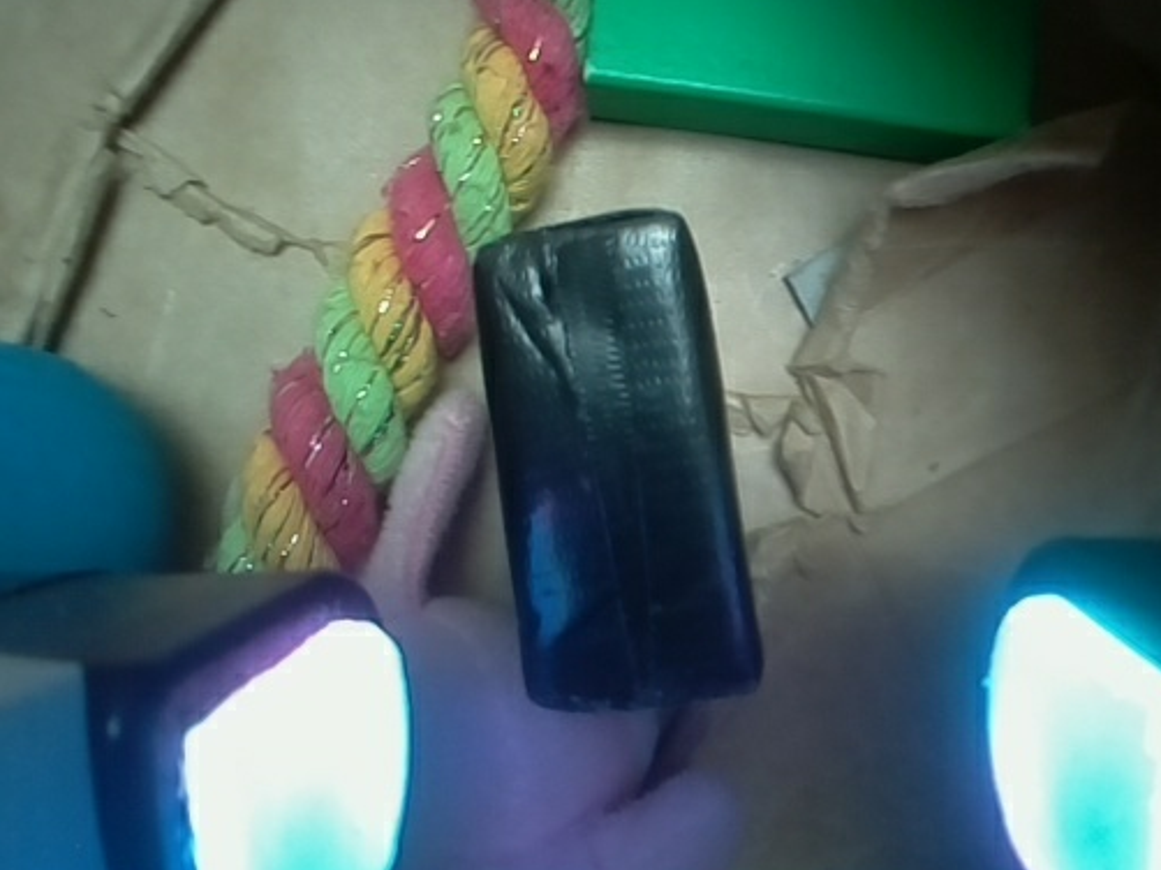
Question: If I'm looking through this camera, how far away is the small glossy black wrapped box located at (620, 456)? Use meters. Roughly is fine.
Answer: about 0.07 meters

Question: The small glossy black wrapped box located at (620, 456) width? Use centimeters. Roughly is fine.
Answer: about 2 centimeters

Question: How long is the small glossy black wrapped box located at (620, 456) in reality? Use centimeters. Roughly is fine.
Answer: about 5 centimeters

